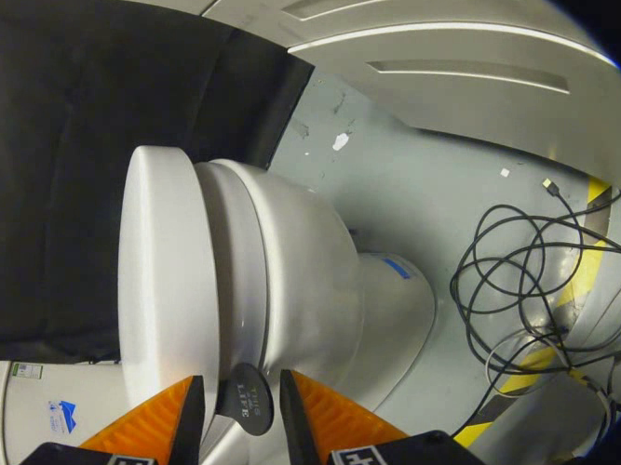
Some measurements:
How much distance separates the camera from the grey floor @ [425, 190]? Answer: approximately 51.2 cm
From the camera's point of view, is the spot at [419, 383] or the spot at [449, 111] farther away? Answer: the spot at [419, 383]
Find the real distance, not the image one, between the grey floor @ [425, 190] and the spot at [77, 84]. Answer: approximately 90.0 cm
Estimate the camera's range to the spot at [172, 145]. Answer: approximately 83.1 cm
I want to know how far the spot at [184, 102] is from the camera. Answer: approximately 78.2 cm
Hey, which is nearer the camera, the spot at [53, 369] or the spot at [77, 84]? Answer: the spot at [53, 369]
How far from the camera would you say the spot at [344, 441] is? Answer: approximately 7.7 cm
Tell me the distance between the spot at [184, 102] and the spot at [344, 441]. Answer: approximately 95.6 cm
